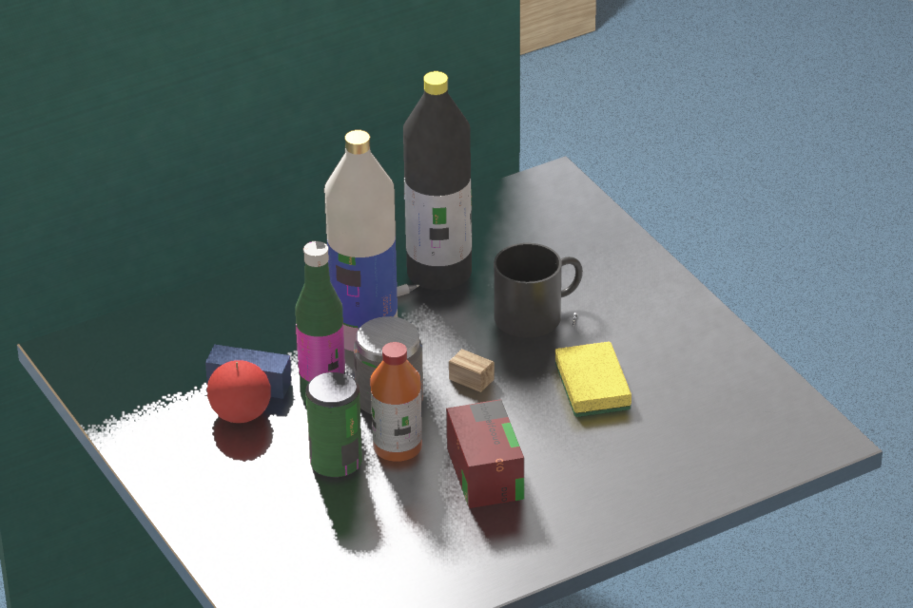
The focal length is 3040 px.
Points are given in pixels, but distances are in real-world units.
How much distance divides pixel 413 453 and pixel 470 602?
0.905 ft

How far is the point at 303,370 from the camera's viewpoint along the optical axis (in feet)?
12.697

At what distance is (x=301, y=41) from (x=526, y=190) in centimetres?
38.4

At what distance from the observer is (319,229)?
14.343ft

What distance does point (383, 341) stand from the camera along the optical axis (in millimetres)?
3832

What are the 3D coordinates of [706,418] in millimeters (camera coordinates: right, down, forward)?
(317, 146, 3868)

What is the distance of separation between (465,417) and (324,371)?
0.679 ft

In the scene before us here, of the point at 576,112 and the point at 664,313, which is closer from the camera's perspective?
the point at 664,313

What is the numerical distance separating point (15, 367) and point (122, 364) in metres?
0.306

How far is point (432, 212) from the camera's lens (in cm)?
401.1

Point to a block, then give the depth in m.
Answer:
[471,370], 3.902 m

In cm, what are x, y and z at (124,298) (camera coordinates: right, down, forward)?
(-46.5, -0.7, 425.4)

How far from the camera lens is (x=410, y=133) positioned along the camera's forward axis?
3961 millimetres

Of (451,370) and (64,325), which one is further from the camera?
(64,325)

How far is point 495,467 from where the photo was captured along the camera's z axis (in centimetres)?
370.6

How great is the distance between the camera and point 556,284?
397.7cm

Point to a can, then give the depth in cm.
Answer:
(334,425), 372.8 cm

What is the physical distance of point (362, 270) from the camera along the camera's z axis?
3902 millimetres
